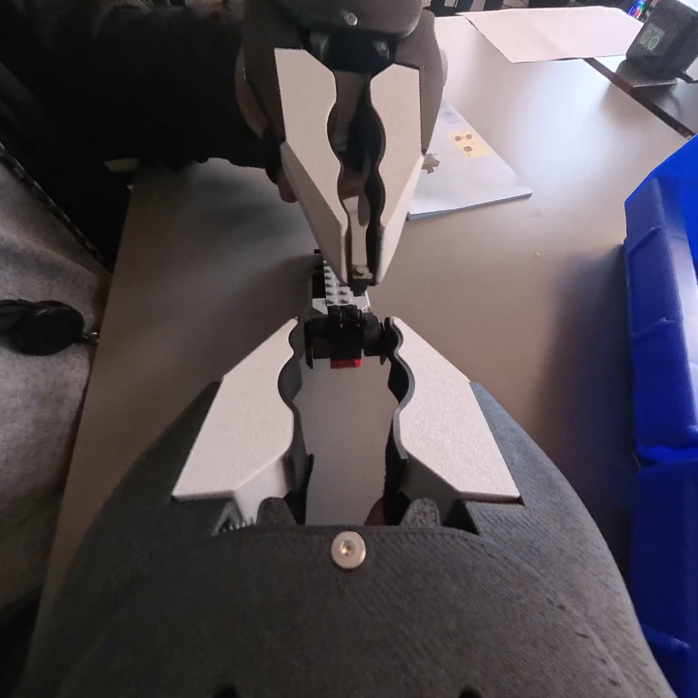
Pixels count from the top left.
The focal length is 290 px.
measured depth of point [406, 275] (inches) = 9
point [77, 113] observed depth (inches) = 9
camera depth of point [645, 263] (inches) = 7
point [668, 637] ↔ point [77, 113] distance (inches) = 17
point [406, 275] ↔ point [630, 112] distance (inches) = 15
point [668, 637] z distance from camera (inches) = 4
